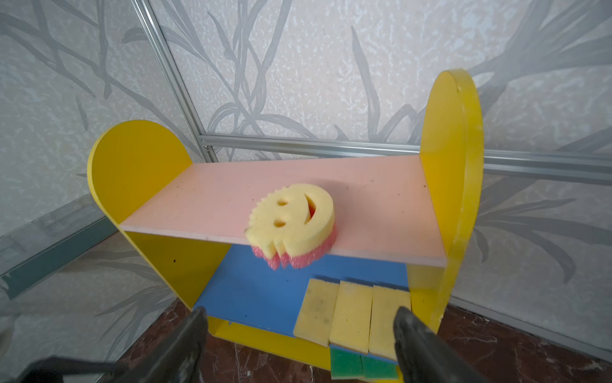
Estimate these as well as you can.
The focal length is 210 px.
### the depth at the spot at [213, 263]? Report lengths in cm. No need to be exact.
60 cm

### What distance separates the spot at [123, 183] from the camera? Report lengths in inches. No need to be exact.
15 in

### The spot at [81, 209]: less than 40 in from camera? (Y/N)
Y

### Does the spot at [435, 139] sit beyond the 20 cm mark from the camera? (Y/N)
Y

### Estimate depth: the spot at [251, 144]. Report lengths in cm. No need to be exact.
64 cm

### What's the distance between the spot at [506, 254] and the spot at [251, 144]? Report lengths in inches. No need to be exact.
26 in

